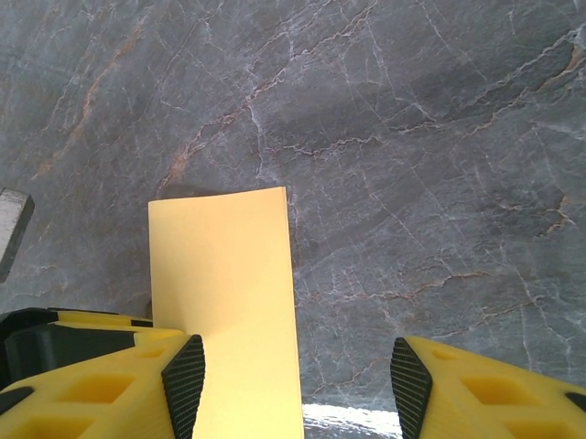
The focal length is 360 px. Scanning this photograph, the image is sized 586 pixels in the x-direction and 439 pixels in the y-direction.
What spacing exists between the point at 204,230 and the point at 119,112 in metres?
0.12

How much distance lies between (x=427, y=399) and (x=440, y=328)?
7.9 cm

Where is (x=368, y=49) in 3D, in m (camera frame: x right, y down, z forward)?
(0.032, -0.074, 0.158)

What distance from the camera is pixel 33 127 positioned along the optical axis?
310 millimetres

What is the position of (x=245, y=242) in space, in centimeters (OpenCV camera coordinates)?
(-2.7, 1.4, 19.1)

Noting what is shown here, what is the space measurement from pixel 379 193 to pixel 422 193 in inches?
0.71

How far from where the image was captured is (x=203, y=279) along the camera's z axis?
205mm

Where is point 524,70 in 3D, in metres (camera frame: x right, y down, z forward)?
(0.082, -0.053, 0.128)

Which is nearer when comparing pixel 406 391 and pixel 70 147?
pixel 406 391

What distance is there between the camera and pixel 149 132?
232 mm

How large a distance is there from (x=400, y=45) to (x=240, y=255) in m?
0.13

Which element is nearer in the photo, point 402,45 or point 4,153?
point 402,45

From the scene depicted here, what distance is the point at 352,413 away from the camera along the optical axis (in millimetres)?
162

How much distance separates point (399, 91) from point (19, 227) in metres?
0.19

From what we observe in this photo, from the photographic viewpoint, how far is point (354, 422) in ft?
0.53

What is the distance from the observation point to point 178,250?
0.21 m

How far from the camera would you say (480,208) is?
136mm

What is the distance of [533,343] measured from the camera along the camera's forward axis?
127mm

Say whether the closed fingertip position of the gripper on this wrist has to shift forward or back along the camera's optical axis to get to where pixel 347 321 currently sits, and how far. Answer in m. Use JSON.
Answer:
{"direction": "forward", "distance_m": 0.070}

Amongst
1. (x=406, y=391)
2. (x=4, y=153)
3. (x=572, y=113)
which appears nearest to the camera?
(x=406, y=391)

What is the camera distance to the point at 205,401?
0.649 feet

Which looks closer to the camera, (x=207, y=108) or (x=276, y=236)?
(x=276, y=236)

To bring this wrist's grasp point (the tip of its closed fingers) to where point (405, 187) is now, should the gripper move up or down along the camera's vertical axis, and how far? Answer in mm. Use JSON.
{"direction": "up", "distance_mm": 47}

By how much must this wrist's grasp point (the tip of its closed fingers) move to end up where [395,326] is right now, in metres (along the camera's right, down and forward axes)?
(0.042, 0.012, 0.059)

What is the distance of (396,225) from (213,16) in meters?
0.16

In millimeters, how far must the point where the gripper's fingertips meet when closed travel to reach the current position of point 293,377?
96

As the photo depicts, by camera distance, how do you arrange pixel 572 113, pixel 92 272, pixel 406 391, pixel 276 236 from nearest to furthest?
pixel 406 391 → pixel 572 113 → pixel 276 236 → pixel 92 272
